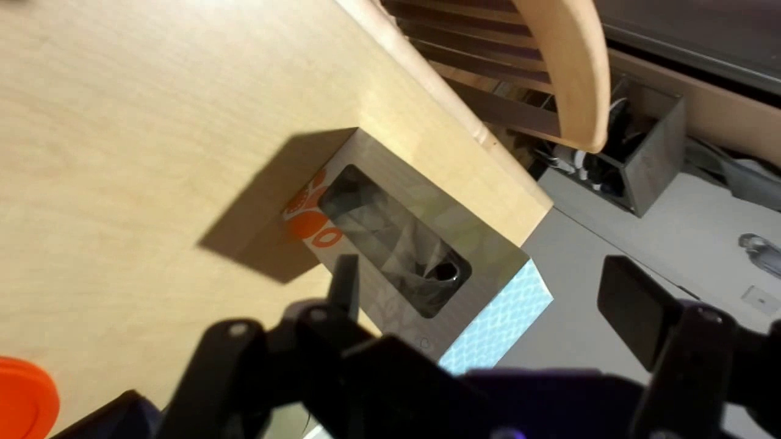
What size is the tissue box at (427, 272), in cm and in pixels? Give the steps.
Actual size ≈ 24.8 cm
Edges: (309, 181), (515, 340)
Size in the image = √((515 - 309)² + (340 - 181)²) = 260 px
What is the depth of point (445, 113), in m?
0.531
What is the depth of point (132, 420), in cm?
44.3
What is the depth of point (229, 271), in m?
0.456
